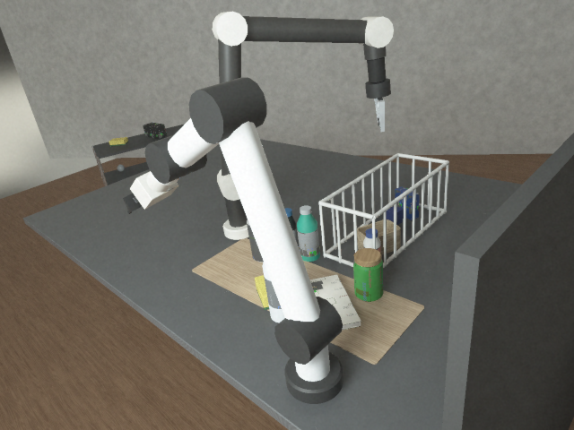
Input: Compute the depth of the bottle at 308,235 in camera coordinates. (Unit: mm)
Output: 1143 mm.
Input: How much is the distance from the jar at 368,274 to the bottle at 308,235 in mm?
Output: 232 mm.
Input: Depth-wise, how much farther is the surface at 1,411 than the surface at 404,286 in mm?
Output: 882 mm.
Input: Estimate the distance that separates the surface at 404,286 and the surface at 262,161. (Unit: mm)
Output: 558 mm.
Input: The surface at 91,393 is how far from the surface at 238,69 in mm?
Output: 1666 mm.
Input: From the camera, how far is the jar at 368,274 in mm?
Output: 963 mm.
Input: Camera distance of the surface at 187,206 in mm?
Output: 1608 mm.
